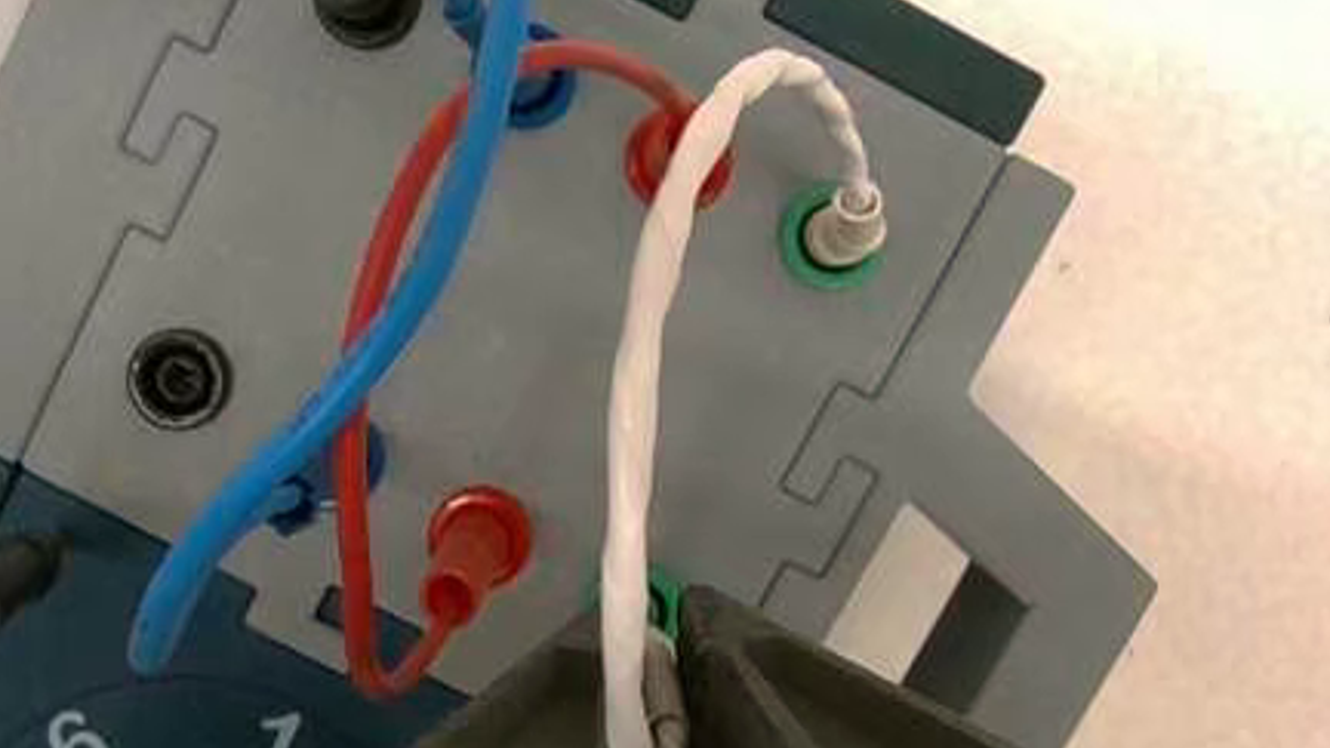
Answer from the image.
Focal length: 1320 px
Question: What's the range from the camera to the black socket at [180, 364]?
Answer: 18 cm

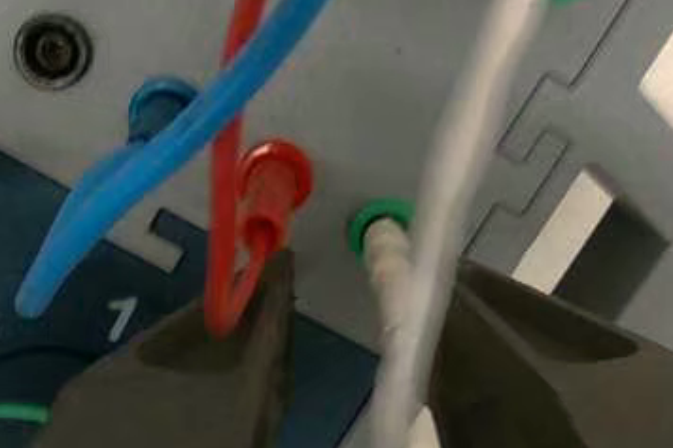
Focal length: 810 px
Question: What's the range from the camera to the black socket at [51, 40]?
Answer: 14 cm

